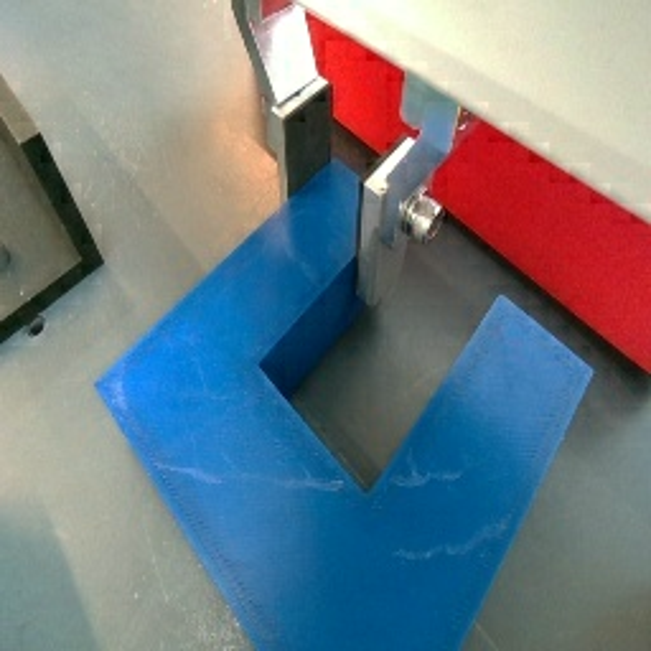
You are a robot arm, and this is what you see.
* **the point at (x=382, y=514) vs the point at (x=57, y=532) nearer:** point at (x=382, y=514)
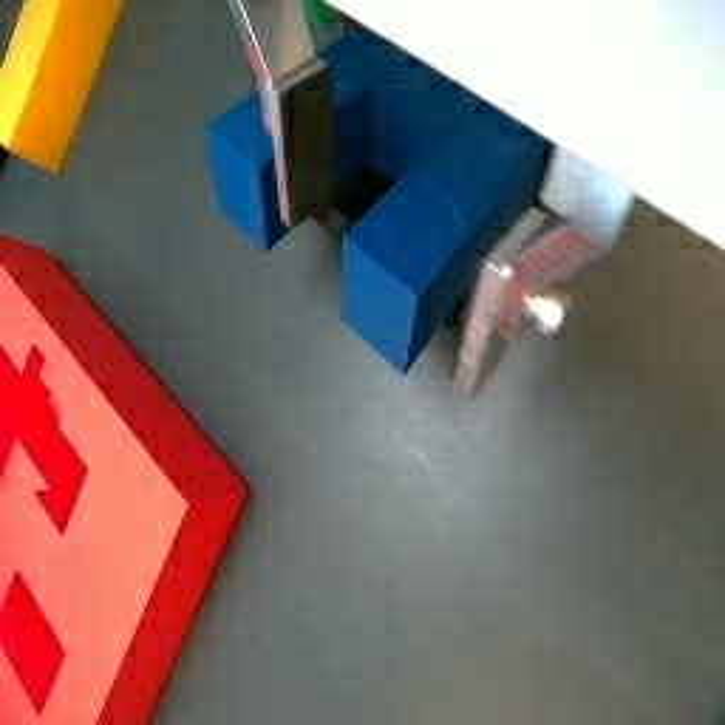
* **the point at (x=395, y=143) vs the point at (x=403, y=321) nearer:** point at (x=403, y=321)
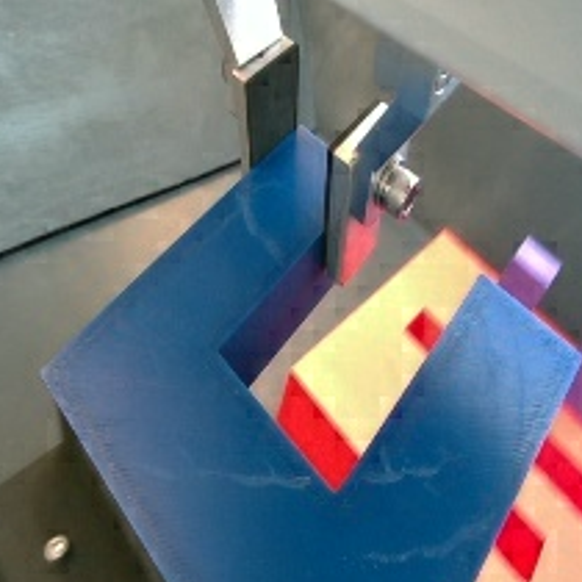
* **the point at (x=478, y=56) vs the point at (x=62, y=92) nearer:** point at (x=478, y=56)
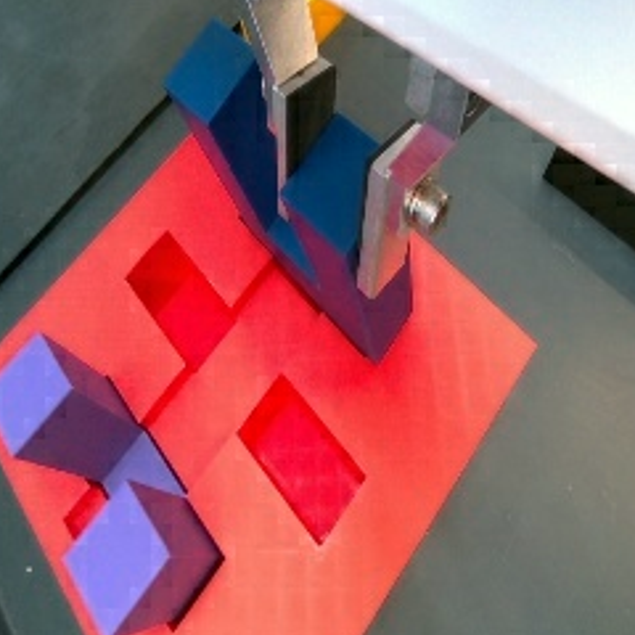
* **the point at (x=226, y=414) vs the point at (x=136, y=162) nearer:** point at (x=226, y=414)
